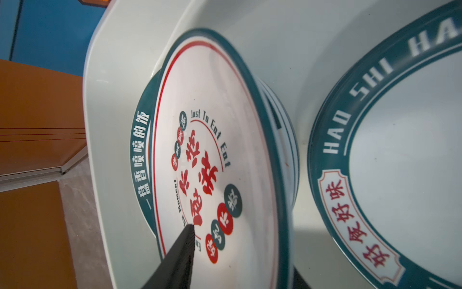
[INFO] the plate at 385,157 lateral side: right
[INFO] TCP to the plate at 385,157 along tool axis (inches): 1.4
